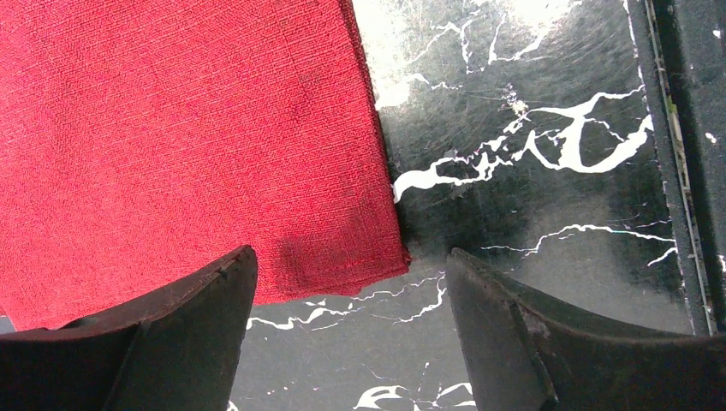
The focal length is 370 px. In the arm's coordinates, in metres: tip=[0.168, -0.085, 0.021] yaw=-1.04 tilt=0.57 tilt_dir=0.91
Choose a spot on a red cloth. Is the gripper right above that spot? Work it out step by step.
Red cloth: pixel (190, 130)
Spot straight below the gripper: (353, 248)
Gap right in the image ≈ -0.074 m
Gap up in the image ≈ 0.044 m
Image right, in the arm's axes = (cos(yaw), sin(yaw)) = (cos(-1.04), sin(-1.04)) = (0.506, -0.862)
Image up, in the arm's axes = (-sin(yaw), cos(yaw)) = (0.862, 0.506)
Move = gap right × image right + gap up × image up = -0.074 × (0.506, -0.862) + 0.044 × (0.862, 0.506) = (0.000, 0.086) m
Target = tip + move = (0.168, -0.085) + (0.000, 0.086) = (0.168, 0.001) m
Distance to move = √(0.000² + 0.086²) = 0.086 m
Lined up (within 0.02 m)? 0.086 ≥ 0.02, so no
